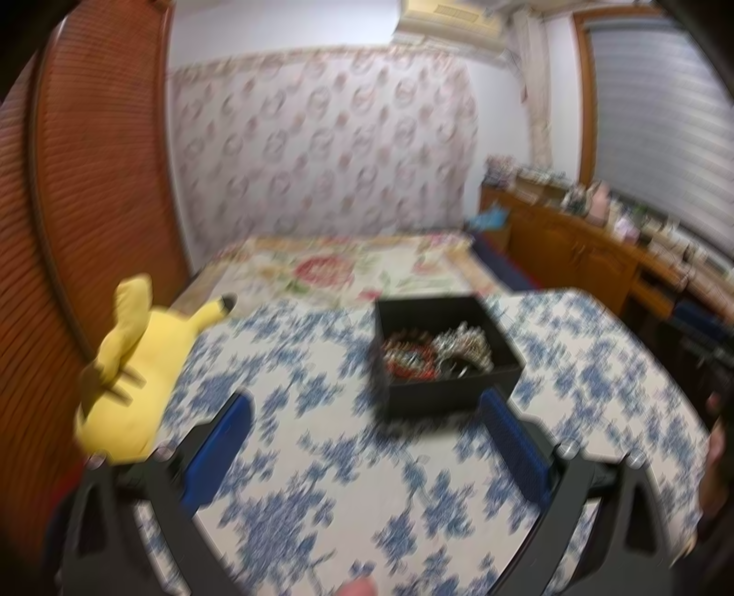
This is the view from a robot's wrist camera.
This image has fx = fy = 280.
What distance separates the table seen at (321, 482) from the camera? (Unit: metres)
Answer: 0.200
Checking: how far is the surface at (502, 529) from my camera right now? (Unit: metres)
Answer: 0.152
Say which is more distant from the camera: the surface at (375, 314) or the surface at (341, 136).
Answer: surface at (341, 136)
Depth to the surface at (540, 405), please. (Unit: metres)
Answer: 0.251
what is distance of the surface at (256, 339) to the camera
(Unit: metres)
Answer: 0.355
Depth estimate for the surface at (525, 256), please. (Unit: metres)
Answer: 1.689
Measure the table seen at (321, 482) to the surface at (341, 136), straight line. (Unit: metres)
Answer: 2.104
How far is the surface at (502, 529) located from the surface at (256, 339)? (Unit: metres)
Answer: 0.350
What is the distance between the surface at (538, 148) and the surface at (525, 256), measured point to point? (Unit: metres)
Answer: 0.916
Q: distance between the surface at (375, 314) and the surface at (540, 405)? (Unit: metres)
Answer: 0.209
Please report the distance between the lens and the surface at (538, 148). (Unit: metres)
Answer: 1.597
